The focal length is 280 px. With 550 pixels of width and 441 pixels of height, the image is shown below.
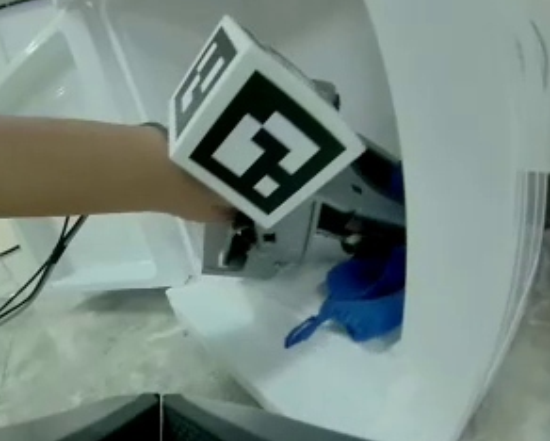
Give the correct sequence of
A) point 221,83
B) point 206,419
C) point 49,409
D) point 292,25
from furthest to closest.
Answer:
point 292,25
point 49,409
point 221,83
point 206,419

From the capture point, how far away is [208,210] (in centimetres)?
18.2

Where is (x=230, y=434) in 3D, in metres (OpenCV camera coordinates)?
(-0.008, 0.058, 0.066)

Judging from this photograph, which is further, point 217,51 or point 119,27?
point 119,27

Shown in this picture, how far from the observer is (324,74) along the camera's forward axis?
0.30 m

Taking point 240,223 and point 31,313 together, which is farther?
point 31,313

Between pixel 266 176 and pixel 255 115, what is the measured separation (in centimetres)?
3.0

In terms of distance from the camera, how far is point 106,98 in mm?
251

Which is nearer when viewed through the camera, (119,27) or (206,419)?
(206,419)

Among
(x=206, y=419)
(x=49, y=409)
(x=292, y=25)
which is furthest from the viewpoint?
(x=292, y=25)

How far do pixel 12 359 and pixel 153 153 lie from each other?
42.4cm

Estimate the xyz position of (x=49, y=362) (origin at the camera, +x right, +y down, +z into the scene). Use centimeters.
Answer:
(-28.7, 19.3, 26.6)

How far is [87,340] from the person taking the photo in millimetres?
310

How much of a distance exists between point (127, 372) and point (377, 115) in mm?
367

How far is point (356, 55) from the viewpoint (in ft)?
0.90

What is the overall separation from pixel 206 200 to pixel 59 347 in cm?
34.0

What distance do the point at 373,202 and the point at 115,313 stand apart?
0.37 metres

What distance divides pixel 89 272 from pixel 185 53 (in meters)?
0.34

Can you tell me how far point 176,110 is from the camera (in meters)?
0.15

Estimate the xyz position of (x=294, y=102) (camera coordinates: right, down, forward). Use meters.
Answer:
(0.010, -0.049, 0.124)

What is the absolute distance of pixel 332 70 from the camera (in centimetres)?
29.9

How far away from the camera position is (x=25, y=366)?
0.26m

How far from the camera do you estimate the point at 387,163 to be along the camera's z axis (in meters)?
0.23
